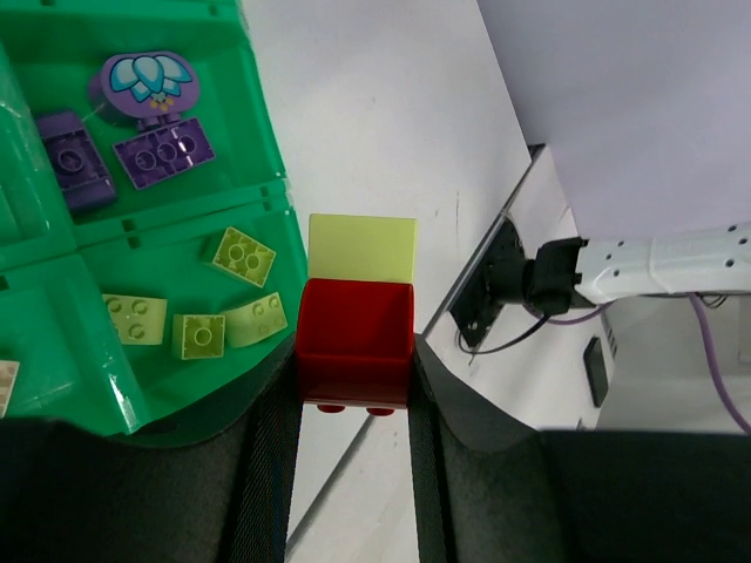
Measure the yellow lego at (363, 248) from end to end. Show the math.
Real size ~ 3.0 cm
Endpoints: (309, 246), (414, 251)
Size in the image = sqrt((414 - 309)**2 + (251 - 246)**2) = 105 px
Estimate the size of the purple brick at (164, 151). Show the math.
Real size ~ 6.0 cm
Endpoints: (125, 168), (205, 134)
Size in the image = sqrt((205 - 125)**2 + (168 - 134)**2) = 87 px
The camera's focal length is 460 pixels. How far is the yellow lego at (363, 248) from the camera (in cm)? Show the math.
Depth = focal length * real size / size in the image = 460 * 3.0 / 105 = 13.1 cm
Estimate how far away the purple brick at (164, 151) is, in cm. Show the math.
Depth = focal length * real size / size in the image = 460 * 6.0 / 87 = 31.7 cm
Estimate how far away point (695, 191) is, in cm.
70.1
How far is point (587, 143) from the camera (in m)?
0.735
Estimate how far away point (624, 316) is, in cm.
106.8
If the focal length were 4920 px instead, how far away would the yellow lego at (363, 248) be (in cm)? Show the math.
Depth = focal length * real size / size in the image = 4920 * 3.0 / 105 = 140.6 cm
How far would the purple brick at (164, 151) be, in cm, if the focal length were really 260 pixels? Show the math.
Depth = focal length * real size / size in the image = 260 * 6.0 / 87 = 17.9 cm
